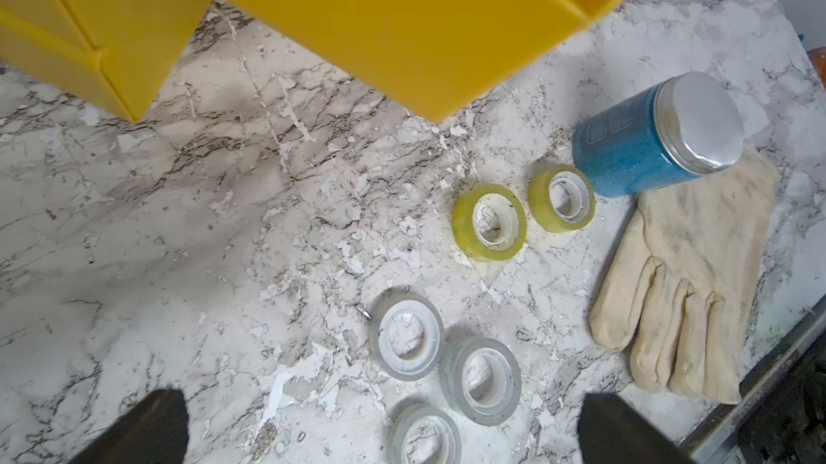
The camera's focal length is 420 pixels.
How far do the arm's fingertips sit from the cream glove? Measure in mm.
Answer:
339
